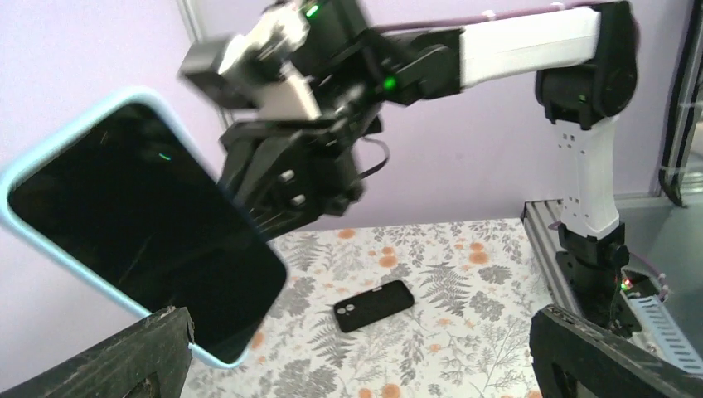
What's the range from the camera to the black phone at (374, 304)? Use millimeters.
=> ~701 mm
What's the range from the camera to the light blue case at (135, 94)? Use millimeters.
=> ~155 mm
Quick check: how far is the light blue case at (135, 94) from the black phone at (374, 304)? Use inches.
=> ~24.3 in
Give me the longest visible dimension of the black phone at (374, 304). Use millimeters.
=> ~153 mm
